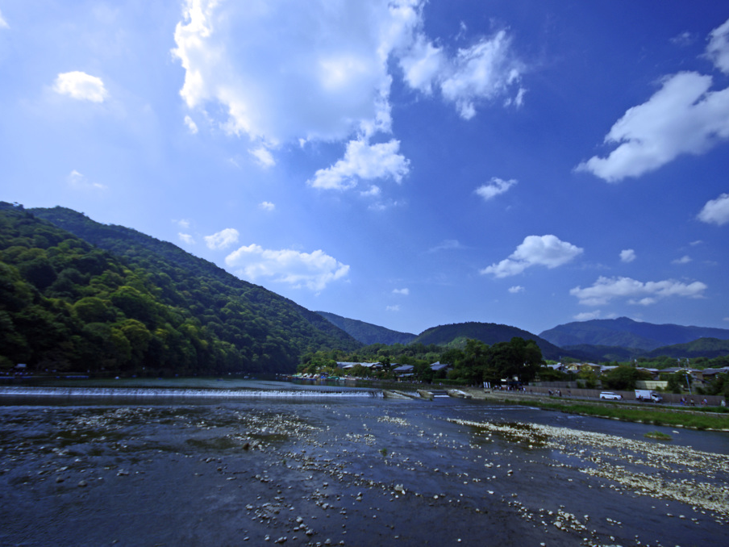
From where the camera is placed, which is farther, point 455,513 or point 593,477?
point 593,477

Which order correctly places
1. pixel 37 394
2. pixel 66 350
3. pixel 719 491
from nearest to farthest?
1. pixel 719 491
2. pixel 37 394
3. pixel 66 350

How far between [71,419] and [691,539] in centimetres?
2470

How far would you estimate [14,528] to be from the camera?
6249 mm

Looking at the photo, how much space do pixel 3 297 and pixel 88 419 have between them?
3043 cm

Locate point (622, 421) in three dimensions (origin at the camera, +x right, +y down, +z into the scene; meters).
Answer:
(22.95, 13.33, 30.85)

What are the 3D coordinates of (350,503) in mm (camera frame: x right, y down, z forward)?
(-423, 6276, 8949)

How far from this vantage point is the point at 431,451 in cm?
1572

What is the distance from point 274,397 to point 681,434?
114ft

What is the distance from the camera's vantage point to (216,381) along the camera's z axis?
5918 cm

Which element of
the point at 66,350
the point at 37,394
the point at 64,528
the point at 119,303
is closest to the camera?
the point at 64,528

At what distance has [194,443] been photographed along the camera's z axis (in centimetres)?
1396

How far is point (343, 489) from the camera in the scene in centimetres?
992

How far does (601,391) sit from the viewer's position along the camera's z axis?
47.3m

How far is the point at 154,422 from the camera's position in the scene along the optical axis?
17.7 m

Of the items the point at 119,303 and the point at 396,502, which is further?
the point at 119,303

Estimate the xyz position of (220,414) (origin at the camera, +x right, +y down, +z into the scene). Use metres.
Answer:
(-10.10, 9.83, 22.29)

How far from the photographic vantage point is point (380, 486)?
10448 millimetres

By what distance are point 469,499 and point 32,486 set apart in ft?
39.3

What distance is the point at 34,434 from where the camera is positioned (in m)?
13.0

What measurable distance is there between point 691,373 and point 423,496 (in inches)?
3048

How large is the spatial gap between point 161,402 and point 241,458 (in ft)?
59.8
